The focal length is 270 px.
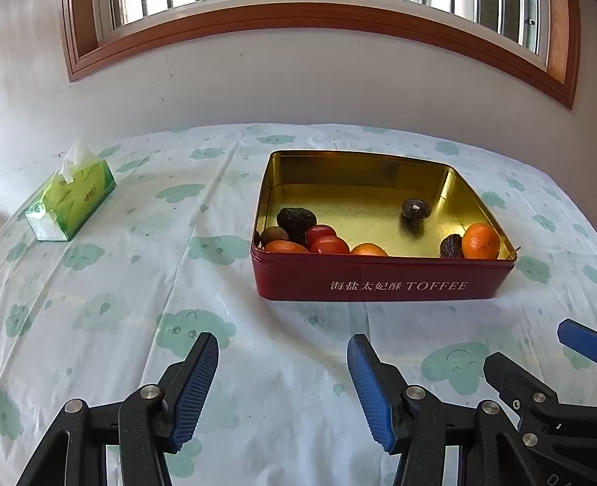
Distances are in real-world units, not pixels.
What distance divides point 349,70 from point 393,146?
25.0 centimetres

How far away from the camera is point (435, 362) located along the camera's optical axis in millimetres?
175

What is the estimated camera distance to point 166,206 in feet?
1.04

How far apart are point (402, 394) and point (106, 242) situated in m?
0.33

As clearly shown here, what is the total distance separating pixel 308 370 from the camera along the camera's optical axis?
173mm

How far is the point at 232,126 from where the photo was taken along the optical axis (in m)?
0.52

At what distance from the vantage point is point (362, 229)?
28.6cm

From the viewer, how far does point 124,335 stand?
0.18m

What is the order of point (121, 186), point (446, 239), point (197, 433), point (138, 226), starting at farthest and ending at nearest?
point (121, 186) → point (138, 226) → point (446, 239) → point (197, 433)

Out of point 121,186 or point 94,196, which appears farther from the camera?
point 121,186

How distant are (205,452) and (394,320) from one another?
170mm

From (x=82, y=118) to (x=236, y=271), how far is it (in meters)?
0.86

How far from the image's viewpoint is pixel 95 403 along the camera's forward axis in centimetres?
13.7

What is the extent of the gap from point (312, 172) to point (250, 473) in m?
0.31

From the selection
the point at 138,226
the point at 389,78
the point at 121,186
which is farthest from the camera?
the point at 389,78

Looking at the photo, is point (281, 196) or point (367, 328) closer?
point (367, 328)

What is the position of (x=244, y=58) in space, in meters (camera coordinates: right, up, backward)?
(-0.121, 0.448, -0.543)

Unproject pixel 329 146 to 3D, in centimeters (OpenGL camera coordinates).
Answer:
(5.4, 16.5, -44.5)

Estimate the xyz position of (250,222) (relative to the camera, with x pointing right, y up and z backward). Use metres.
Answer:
(-0.051, 0.022, -0.292)

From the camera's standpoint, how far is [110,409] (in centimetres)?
5.9

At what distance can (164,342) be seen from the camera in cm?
18.4

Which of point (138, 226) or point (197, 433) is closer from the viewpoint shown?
point (197, 433)

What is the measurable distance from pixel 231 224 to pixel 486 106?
0.73 meters
